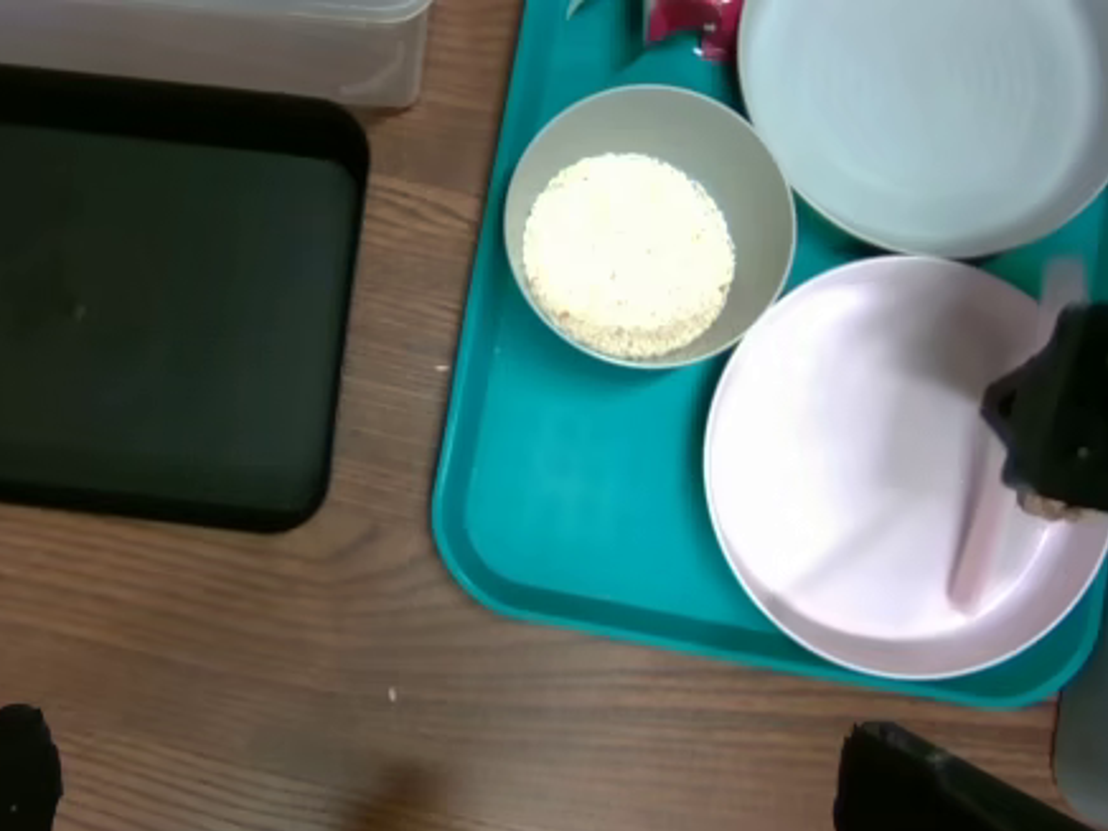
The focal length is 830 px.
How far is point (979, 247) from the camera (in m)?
0.378
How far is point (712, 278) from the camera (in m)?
0.373
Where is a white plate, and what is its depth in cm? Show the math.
Pixel: (850, 443)
Opposite edges: (825, 276), (966, 671)
Apparent span = sqrt((966 - 825)**2 + (671 - 276)**2) = 419 px
True span ~ 18.5 cm
Depth = focal length * true span / apparent span = 830 * 18.5 / 419 = 36.6 cm
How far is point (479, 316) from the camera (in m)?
0.373
